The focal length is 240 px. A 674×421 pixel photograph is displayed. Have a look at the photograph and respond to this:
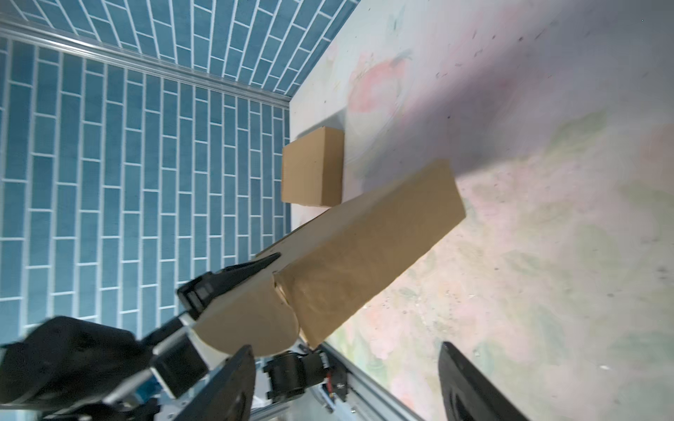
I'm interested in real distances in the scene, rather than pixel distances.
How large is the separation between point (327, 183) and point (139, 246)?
0.564 m

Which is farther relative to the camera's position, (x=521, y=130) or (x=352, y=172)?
(x=352, y=172)

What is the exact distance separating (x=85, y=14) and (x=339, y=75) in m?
0.597

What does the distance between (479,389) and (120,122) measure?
0.925 meters

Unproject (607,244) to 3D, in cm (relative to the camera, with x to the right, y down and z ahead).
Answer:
(21.7, 1.8, 19.5)

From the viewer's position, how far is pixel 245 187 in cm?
81.8

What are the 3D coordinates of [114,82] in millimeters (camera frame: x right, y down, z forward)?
(-628, -354, 652)

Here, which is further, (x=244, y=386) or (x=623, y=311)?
(x=623, y=311)

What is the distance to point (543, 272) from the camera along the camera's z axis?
0.230 metres

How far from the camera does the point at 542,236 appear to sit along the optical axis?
9.09 inches

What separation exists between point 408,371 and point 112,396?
0.357 metres

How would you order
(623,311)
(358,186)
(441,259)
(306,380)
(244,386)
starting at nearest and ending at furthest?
(244,386)
(623,311)
(441,259)
(358,186)
(306,380)

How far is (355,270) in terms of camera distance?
0.529 ft

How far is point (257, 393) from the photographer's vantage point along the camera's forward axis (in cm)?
48.6

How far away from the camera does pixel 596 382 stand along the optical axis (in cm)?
19.9

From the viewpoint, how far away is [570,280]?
0.213 metres

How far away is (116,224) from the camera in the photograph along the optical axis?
0.633 meters
